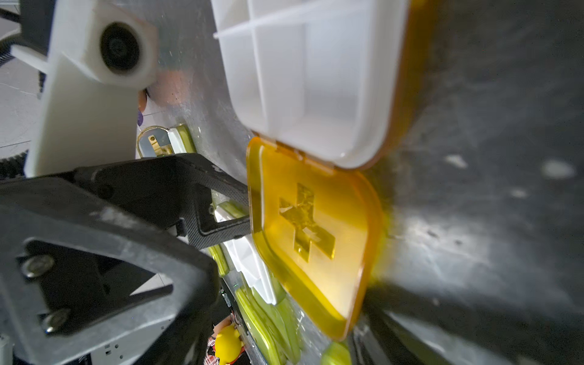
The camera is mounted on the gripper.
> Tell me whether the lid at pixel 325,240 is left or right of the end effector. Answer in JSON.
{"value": "right"}
